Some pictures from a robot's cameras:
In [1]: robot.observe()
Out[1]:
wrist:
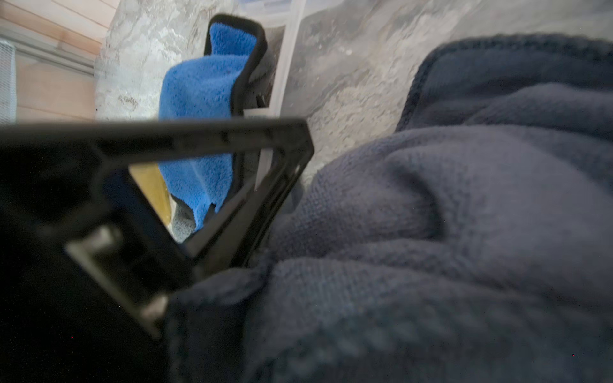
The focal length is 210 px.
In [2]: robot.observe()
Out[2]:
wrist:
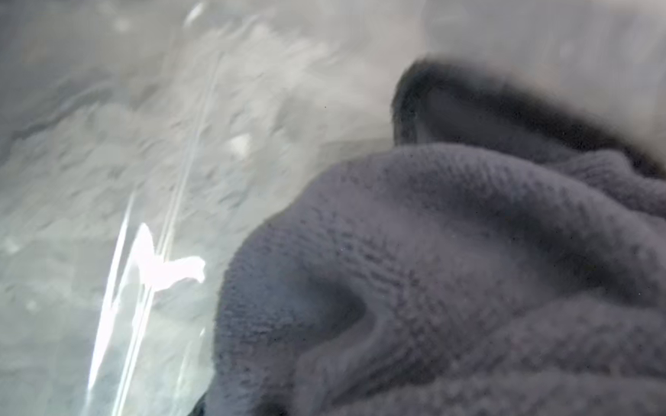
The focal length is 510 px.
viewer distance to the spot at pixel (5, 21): 0.176 m.
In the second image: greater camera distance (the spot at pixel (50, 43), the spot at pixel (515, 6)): The spot at pixel (50, 43).
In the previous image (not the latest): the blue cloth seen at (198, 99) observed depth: 0.143 m.
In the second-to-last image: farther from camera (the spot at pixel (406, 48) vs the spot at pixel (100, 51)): The spot at pixel (100, 51).
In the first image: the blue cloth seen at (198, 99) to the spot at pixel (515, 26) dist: 0.166 m.
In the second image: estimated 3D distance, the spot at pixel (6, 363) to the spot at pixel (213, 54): 0.111 m.
